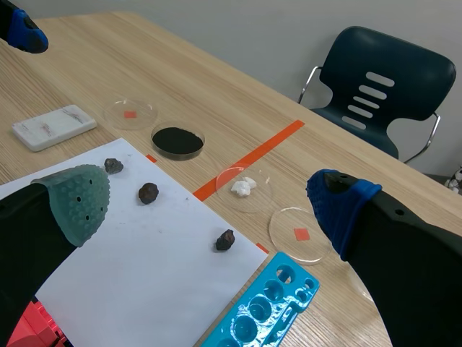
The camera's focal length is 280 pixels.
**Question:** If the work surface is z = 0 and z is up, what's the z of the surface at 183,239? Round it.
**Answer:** 0 centimetres

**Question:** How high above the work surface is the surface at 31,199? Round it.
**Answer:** 25 centimetres

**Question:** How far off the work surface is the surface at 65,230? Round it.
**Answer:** 23 centimetres

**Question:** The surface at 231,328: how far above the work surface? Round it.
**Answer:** 7 centimetres

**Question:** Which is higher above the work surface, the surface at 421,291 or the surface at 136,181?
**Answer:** the surface at 421,291

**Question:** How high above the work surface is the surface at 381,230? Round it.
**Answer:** 26 centimetres

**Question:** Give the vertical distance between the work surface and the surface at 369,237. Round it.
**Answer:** 25 centimetres

